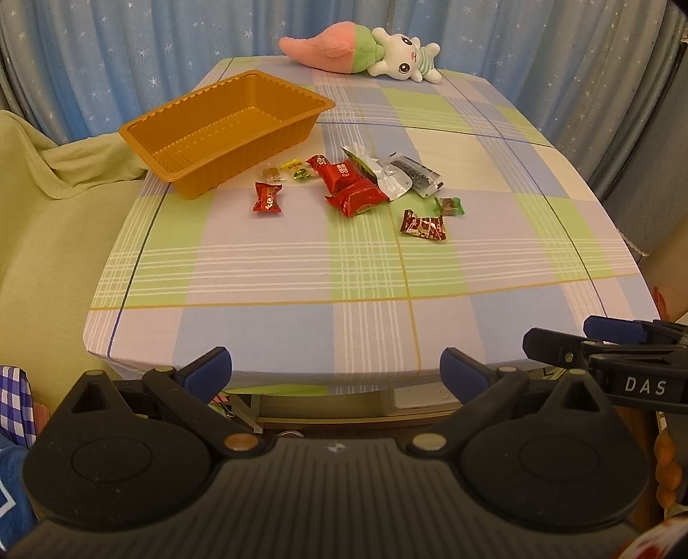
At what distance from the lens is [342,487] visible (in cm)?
4.7

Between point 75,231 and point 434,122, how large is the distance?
1.042m

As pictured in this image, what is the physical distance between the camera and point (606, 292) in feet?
1.117

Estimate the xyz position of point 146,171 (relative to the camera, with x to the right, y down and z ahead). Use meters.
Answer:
(-0.620, -0.332, 0.881)

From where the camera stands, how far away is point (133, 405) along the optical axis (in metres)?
0.079

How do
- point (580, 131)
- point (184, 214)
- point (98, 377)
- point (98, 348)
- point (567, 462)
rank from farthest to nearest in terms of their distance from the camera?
point (580, 131) → point (184, 214) → point (98, 348) → point (98, 377) → point (567, 462)

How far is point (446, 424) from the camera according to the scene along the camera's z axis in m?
0.065

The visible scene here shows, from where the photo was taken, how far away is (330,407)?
0.817 meters

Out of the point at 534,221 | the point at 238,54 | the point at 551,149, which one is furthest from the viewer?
the point at 238,54

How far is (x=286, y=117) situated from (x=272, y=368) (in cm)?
40.9

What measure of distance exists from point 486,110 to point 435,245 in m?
0.497

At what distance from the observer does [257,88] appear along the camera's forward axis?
0.496 m

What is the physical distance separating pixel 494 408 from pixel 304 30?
102.6 cm

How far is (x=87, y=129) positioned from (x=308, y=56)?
88.8 cm

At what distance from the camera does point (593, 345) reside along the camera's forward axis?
0.121 m

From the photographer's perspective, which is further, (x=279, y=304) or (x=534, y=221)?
(x=534, y=221)

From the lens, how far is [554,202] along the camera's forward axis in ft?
1.461

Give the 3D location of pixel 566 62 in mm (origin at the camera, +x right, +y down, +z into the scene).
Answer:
(794, -728, 709)

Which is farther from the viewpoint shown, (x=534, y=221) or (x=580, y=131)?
(x=580, y=131)

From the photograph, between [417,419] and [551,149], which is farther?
[417,419]

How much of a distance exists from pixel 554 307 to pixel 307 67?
2.415 feet

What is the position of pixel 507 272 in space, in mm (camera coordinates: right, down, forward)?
(206, 0, 348)

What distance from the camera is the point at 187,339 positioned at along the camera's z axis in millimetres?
273
